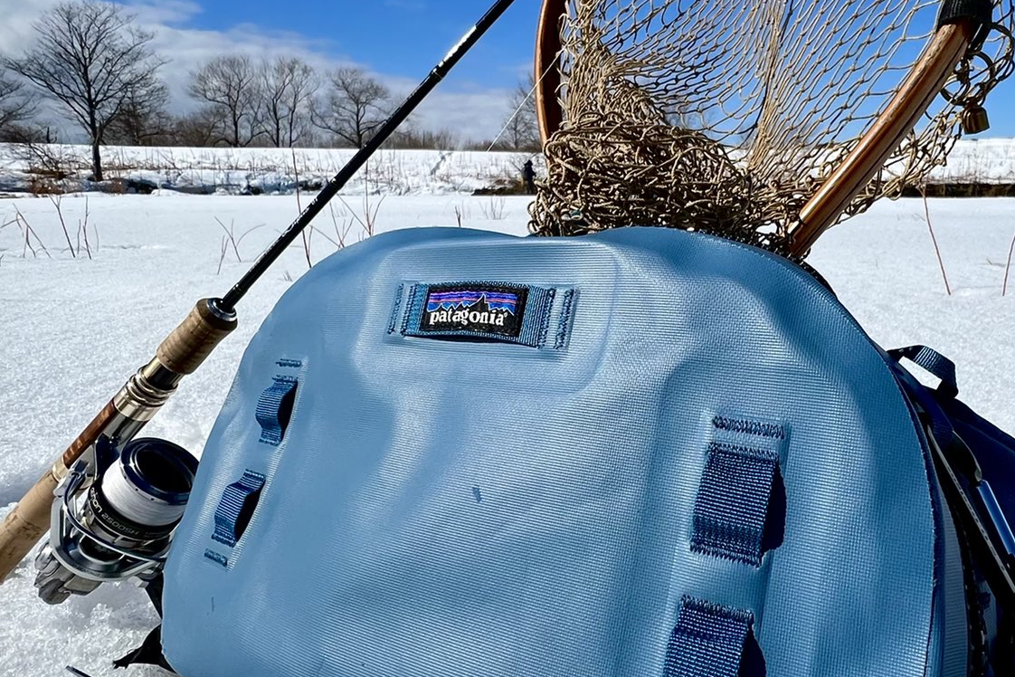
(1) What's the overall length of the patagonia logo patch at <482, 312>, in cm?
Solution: Approximately 6.4 centimetres.
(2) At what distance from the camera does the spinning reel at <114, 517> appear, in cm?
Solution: Looks like 45.0 centimetres.
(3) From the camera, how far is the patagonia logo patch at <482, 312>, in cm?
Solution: 35.3 centimetres or so.
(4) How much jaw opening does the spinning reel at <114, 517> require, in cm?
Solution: The spinning reel at <114, 517>: about 6.0 centimetres.
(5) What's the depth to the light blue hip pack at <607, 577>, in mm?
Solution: Estimated at 305 millimetres.
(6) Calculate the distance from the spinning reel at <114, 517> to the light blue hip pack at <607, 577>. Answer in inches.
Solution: Straight line: 10.7 inches.
